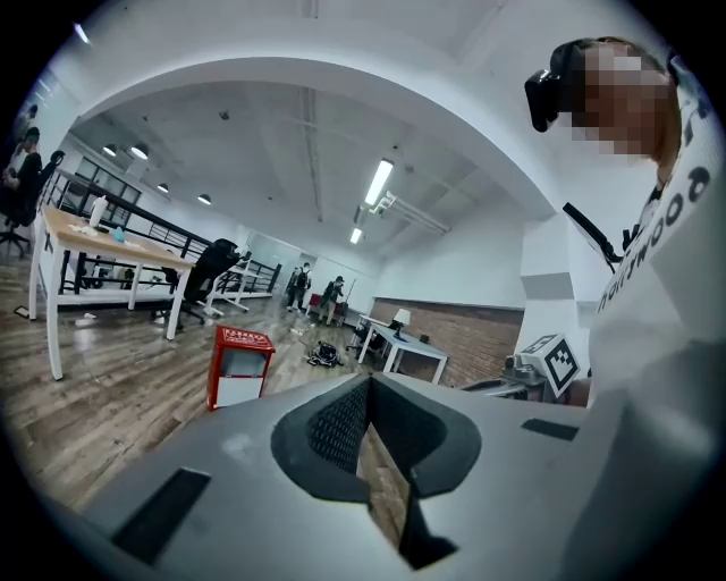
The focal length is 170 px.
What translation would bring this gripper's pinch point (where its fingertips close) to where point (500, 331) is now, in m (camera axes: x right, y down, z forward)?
(1.329, 0.368, 1.330)

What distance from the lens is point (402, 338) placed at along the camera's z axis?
2.14 meters

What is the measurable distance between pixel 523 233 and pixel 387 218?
3.27 m

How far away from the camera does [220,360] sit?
73.6 cm

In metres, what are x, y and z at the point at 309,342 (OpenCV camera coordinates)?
(-1.048, 0.951, 2.956)

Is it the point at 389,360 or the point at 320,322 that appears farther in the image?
the point at 320,322

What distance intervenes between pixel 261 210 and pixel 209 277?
4.79 metres

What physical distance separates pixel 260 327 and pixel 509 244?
12.162ft

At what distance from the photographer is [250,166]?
12.072 feet

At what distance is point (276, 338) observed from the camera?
2464mm

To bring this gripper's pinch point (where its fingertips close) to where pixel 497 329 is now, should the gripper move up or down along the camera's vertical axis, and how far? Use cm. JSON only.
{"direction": "down", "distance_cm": 35.5}

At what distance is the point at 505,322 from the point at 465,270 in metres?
0.94

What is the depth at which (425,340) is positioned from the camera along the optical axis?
8.379 ft

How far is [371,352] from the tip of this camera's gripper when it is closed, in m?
3.91

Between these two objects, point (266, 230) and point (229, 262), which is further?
point (266, 230)

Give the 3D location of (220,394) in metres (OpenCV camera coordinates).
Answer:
(-0.858, 0.615, 0.733)

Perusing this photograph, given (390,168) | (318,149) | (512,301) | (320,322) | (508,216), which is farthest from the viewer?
(320,322)

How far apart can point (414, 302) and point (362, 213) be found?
86.26 inches

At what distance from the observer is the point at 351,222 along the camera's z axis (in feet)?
18.20

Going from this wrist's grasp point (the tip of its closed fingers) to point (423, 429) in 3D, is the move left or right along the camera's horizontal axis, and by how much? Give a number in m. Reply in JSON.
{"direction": "right", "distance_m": 0.017}

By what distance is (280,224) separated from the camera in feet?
17.28

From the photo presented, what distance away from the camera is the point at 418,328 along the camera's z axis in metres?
2.96

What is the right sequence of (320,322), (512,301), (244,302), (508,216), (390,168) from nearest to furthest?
1. (512,301)
2. (508,216)
3. (390,168)
4. (244,302)
5. (320,322)

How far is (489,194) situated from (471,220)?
48.0 centimetres

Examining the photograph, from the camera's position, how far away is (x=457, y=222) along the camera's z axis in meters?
2.66

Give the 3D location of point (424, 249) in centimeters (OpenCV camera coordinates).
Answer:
(126.5, -89.3, 359.9)

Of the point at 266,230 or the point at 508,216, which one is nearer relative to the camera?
the point at 508,216
